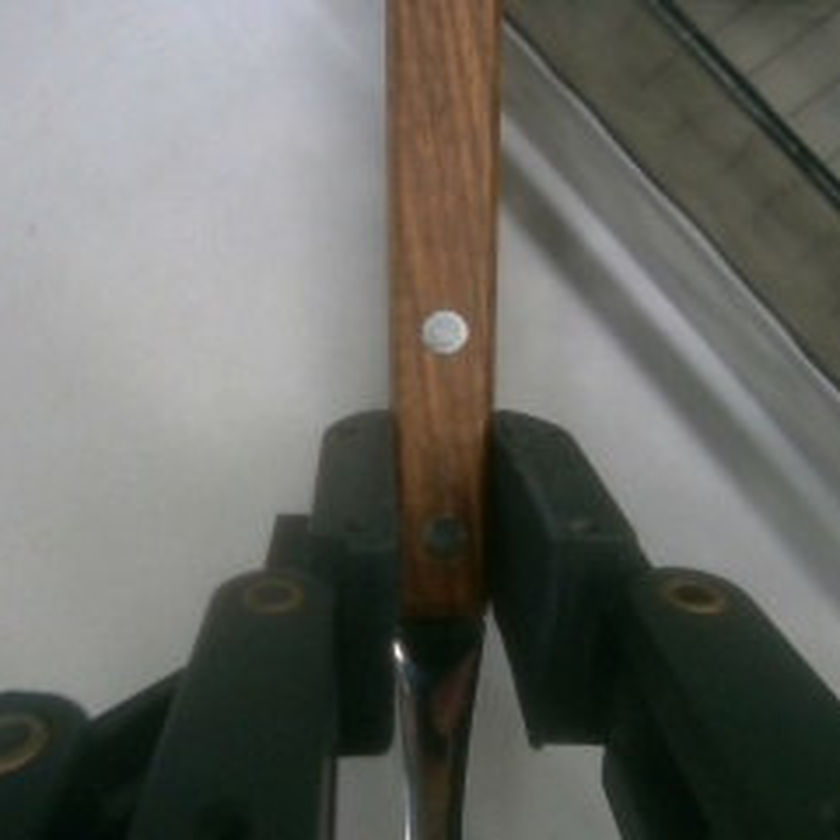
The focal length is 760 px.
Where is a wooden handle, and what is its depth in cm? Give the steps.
Location: (453, 96)
Endpoints: (393, 308), (491, 308)
Size in the image = 491 - 393 = 98 px
True size ≈ 1.1 cm
Distance = focal length × true size / size in the image = 760 × 1.1 / 98 = 8.5 cm
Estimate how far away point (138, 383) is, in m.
0.128
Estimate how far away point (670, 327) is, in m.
0.129
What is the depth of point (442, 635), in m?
0.089
